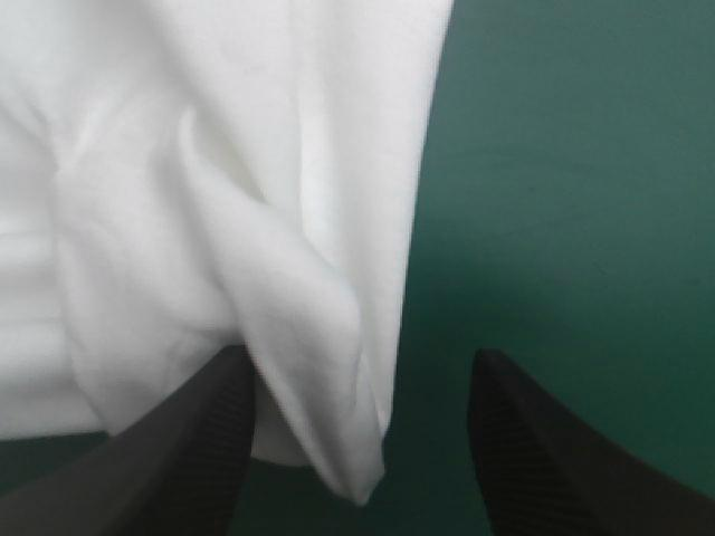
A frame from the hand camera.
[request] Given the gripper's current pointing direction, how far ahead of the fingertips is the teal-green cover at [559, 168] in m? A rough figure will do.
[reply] 0.03
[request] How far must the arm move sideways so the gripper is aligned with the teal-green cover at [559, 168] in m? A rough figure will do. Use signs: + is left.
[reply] -0.05
